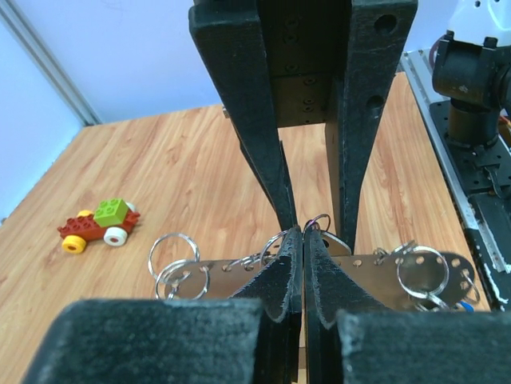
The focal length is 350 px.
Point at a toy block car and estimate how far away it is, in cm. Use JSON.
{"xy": [81, 230], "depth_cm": 47.8}
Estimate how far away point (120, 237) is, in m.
0.469
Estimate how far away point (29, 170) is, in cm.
65.9
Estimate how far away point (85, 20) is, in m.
0.673
